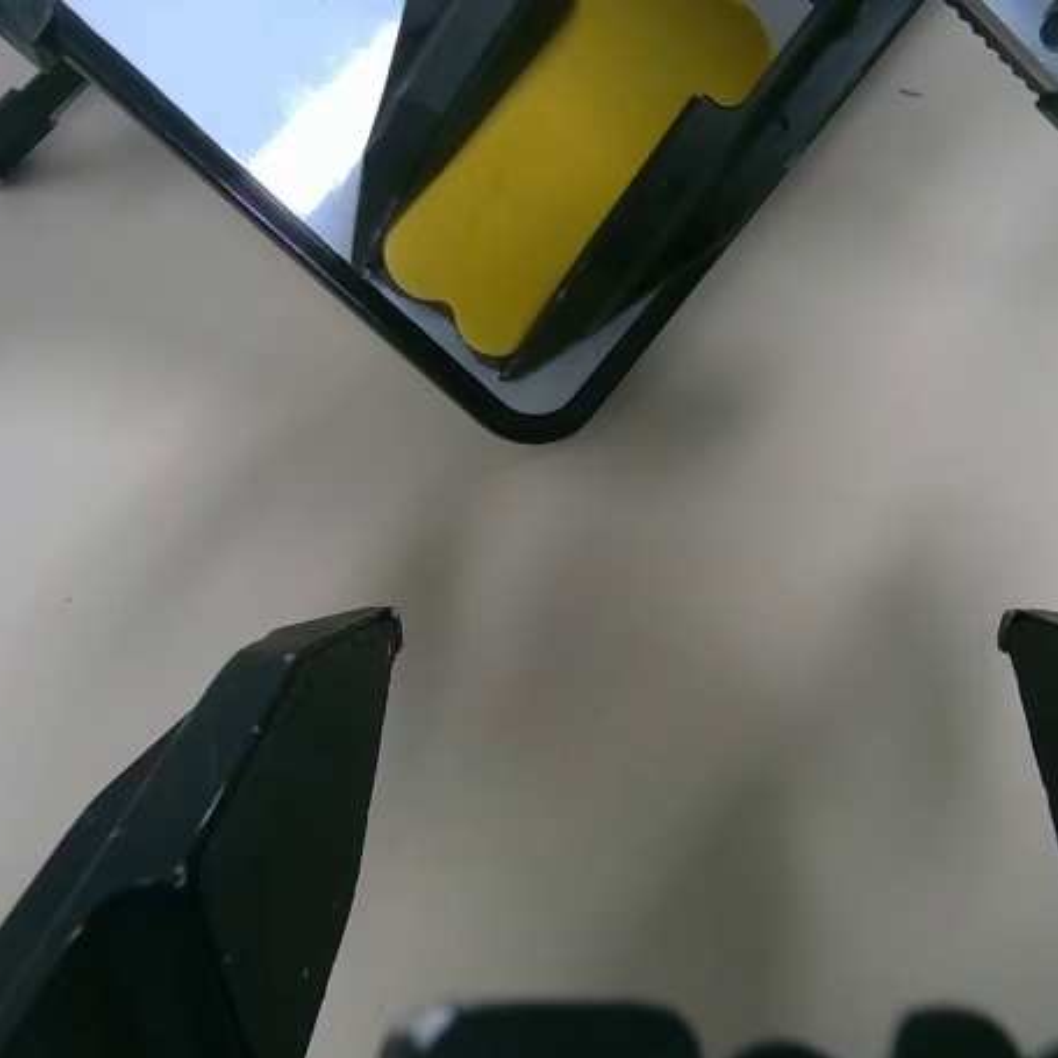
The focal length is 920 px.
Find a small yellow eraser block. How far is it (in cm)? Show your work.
Pixel: (487, 242)
Edges: (510, 89), (624, 192)
Apparent size = √((624 - 510)² + (192 - 89)²) = 154 px
Actual size ≈ 1.9 cm
Depth = focal length · actual size / apparent size = 920 · 1.9 / 154 = 11.4 cm
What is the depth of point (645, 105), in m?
0.11
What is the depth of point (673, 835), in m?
0.13
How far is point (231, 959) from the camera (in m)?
0.06
